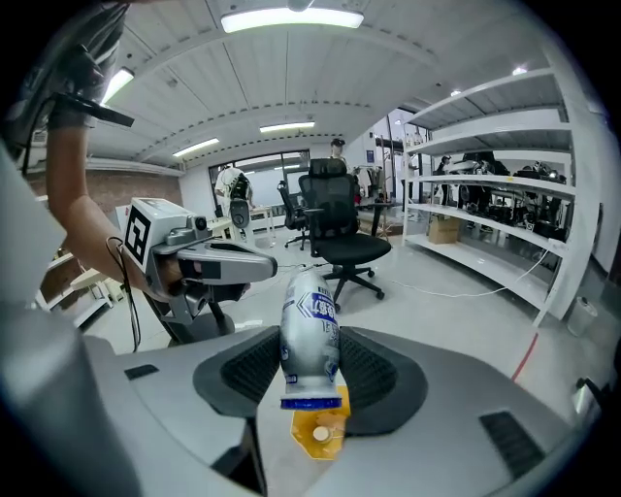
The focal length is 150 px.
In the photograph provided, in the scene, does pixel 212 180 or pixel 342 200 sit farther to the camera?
pixel 212 180

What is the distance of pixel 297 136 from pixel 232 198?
3853mm

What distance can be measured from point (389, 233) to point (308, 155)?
13.267 ft

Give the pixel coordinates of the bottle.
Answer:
[309,334]

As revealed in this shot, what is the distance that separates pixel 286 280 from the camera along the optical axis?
1.716 metres

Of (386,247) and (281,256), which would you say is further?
(281,256)

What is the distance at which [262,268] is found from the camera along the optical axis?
0.153 m

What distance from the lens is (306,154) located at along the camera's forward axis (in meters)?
4.703

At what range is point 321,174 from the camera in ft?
4.149

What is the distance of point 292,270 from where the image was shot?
194.0cm

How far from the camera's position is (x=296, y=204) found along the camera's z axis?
533.2 cm

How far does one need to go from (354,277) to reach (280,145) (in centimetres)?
528.0

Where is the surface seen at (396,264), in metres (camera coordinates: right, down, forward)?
(1.146, 0.119, 1.727)

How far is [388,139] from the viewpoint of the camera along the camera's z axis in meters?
4.808

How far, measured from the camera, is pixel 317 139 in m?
4.415

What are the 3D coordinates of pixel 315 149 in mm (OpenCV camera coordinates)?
(281, -3821, 4569)

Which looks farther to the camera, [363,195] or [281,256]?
[363,195]

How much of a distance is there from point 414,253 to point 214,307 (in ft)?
8.480
